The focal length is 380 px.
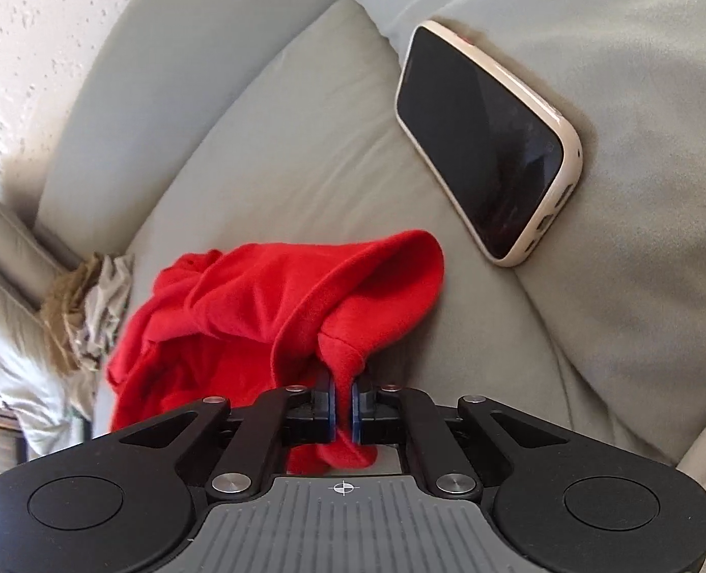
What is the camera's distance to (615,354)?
11.4 centimetres

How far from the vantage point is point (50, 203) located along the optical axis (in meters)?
0.661

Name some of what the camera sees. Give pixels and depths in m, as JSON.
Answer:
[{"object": "phone", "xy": [483, 139], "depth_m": 0.164}]

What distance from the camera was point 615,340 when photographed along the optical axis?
0.376 ft

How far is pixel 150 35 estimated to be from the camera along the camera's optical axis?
0.419 m

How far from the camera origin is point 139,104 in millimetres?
502

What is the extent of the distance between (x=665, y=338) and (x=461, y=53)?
0.163 m

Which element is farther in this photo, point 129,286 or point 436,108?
point 129,286

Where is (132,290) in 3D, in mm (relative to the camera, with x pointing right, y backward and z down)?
(-366, -557, 5)

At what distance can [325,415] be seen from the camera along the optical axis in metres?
0.093

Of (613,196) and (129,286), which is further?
(129,286)

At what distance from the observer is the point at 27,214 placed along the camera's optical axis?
75.1 centimetres

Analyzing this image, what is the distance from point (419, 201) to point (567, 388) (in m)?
0.133

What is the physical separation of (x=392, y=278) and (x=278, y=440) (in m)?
0.092

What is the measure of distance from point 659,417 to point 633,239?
0.208 feet

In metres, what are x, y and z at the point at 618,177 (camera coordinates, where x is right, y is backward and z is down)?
(0.094, -0.107, -0.039)

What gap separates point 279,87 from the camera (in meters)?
0.388

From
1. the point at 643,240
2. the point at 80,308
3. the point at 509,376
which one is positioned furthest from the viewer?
the point at 80,308
